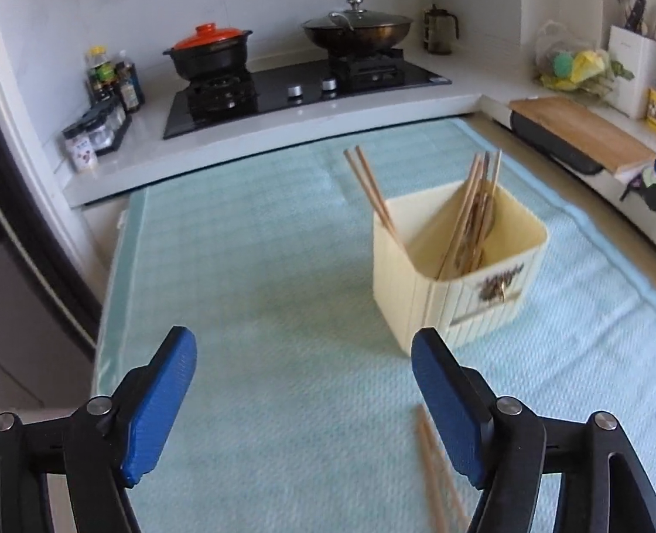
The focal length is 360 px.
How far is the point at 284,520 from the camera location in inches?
10.49

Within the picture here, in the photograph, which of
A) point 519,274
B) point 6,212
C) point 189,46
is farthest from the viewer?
point 189,46

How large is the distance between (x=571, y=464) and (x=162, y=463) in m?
0.364

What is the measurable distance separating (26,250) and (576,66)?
145.7 cm

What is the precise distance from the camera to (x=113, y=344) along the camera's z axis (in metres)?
0.412

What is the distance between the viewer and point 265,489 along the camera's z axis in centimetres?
28.9

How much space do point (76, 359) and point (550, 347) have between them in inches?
46.19

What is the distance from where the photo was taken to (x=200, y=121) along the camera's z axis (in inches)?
30.48

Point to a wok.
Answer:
(355, 30)

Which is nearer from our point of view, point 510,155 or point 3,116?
point 3,116

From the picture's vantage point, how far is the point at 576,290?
41.6cm

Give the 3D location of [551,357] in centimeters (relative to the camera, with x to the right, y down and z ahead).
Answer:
(26.0, 10.9, 35.3)

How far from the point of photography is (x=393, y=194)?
1.970 ft

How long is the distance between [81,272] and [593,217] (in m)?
1.069

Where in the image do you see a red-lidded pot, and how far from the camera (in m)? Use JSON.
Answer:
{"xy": [208, 50], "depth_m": 0.744}

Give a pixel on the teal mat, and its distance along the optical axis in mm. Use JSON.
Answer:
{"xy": [282, 296], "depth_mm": 461}

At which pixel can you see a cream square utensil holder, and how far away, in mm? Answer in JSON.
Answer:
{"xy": [460, 284], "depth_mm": 295}

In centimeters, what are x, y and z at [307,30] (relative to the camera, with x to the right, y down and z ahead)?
(-4.7, -64.4, 83.8)

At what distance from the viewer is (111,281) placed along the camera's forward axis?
0.503 metres

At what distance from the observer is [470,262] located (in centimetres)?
40.0

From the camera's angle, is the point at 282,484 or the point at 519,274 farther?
the point at 519,274
